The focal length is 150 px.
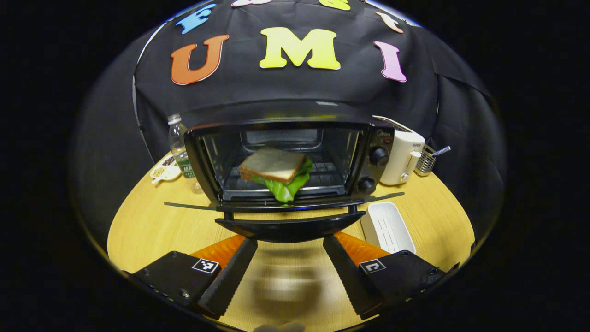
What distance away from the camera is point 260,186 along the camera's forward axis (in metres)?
0.263

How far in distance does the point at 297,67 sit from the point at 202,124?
0.486m

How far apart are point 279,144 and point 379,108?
516 mm

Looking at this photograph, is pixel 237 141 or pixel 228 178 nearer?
pixel 228 178

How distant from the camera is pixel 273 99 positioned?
1.644ft

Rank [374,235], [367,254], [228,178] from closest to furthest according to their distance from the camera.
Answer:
1. [367,254]
2. [374,235]
3. [228,178]

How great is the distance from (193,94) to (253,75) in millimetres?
273

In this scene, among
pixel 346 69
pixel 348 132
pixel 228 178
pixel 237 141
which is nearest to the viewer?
pixel 348 132

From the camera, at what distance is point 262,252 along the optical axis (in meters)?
0.199

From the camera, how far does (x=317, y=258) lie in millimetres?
189

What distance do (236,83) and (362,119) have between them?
50.9 cm

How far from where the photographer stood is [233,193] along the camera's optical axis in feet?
0.853

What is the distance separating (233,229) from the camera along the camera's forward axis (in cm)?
10.6

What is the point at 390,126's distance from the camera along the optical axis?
0.609 ft

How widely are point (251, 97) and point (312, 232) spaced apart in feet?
1.833

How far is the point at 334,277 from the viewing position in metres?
0.157

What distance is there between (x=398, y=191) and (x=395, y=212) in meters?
0.130

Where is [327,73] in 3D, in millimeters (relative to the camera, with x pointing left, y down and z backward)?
(-137, -432, -459)

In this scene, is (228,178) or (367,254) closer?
(367,254)

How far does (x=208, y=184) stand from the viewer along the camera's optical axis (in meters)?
0.224

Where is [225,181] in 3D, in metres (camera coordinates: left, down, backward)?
(0.136, 0.028, -0.271)

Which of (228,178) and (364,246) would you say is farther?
(228,178)

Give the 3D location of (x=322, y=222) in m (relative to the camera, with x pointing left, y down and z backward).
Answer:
(-0.022, 0.045, -0.101)
